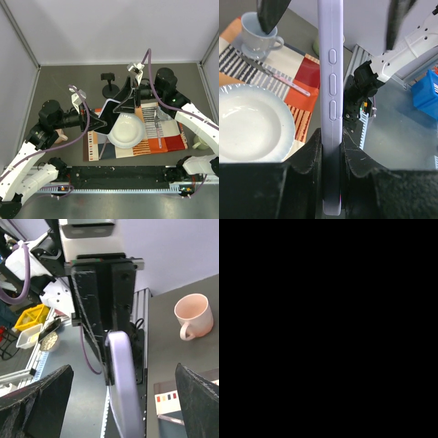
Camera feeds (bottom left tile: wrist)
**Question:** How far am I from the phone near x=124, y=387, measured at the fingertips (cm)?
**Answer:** 2.8cm

